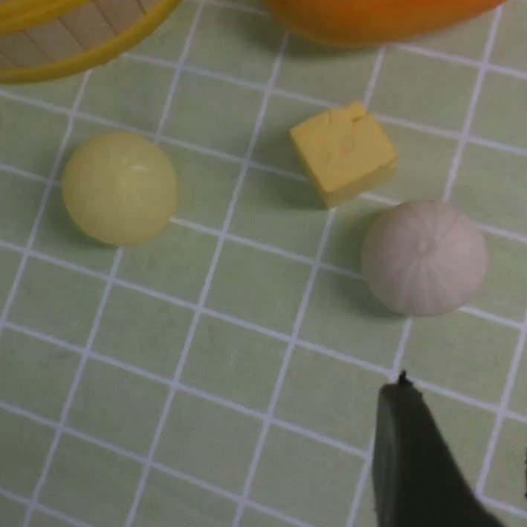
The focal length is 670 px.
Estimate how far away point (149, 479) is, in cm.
32.8
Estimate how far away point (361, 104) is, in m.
0.31
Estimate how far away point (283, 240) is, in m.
0.33
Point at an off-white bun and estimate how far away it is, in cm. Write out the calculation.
Position in the image: (425, 249)
Edge pixels: (362, 258), (487, 258)
Span in pixels = 487 - 362 = 125 px
True span: about 5.1 cm
Depth = focal length * true span / span in pixels = 670 * 5.1 / 125 = 27.3 cm
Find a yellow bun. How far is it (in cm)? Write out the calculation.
Position in the image: (118, 182)
Edge pixels: (63, 196), (176, 181)
Span in pixels = sqrt((176 - 63)^2 + (196 - 181)^2) = 114 px
True span: about 5.5 cm
Depth = focal length * true span / span in pixels = 670 * 5.5 / 114 = 32.3 cm
